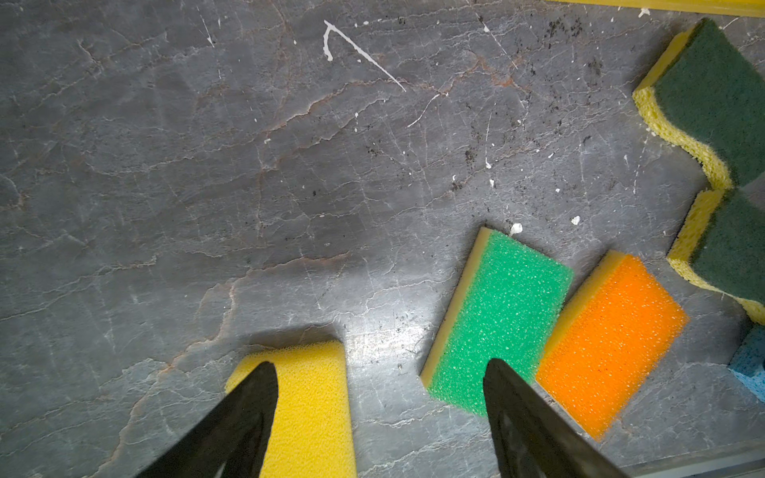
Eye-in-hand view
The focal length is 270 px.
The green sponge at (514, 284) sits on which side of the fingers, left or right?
Right.

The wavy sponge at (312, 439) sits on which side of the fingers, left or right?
Left.

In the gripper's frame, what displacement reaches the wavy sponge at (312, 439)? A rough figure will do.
Left by 4 centimeters; down by 9 centimeters; forward by 3 centimeters.

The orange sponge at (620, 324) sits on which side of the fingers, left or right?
Right.

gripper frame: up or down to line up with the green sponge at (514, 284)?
Down.

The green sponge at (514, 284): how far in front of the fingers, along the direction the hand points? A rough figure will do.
About 9 centimeters.

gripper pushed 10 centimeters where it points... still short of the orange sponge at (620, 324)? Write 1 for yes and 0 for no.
0

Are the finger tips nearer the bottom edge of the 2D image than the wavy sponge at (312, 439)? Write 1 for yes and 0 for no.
0.

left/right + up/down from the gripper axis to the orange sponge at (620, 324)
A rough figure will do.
Right by 18 centimeters; down by 6 centimeters.

